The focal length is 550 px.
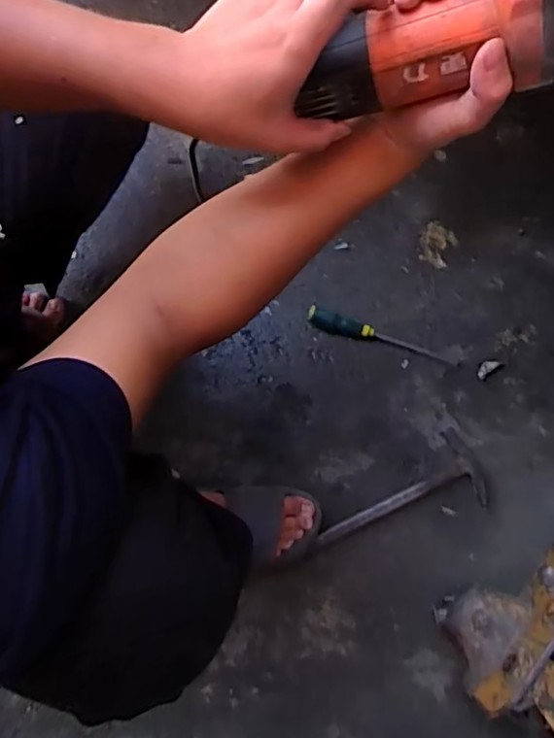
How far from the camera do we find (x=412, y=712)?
2.523 ft

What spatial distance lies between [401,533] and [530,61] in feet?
2.145

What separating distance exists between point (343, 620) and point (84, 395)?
0.615 meters

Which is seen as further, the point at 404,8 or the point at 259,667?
the point at 259,667

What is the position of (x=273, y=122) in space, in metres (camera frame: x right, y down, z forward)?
(-0.002, -0.159, 0.357)

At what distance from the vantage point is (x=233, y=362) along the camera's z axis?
0.874 metres

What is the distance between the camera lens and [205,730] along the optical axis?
2.538 feet

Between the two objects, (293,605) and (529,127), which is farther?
(529,127)

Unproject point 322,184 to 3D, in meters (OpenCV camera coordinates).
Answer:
(0.035, -0.141, 0.424)

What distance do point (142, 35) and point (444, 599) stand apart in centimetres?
74.2

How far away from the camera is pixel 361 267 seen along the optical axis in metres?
0.897

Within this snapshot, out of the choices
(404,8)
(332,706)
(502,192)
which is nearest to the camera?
(404,8)

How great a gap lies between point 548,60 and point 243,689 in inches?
31.00

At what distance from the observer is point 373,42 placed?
0.346 meters

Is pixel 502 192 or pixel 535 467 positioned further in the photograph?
pixel 502 192

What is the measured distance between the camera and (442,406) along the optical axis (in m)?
0.865

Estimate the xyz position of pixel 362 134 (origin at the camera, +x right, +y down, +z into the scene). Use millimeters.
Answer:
(64, -177, 417)

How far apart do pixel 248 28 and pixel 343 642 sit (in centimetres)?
74.9

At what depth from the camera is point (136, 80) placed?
0.347 m

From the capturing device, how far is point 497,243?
36.05 inches

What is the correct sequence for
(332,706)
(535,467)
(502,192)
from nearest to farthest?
(332,706) → (535,467) → (502,192)

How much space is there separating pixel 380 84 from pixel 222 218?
0.492 ft

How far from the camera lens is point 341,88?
1.205ft
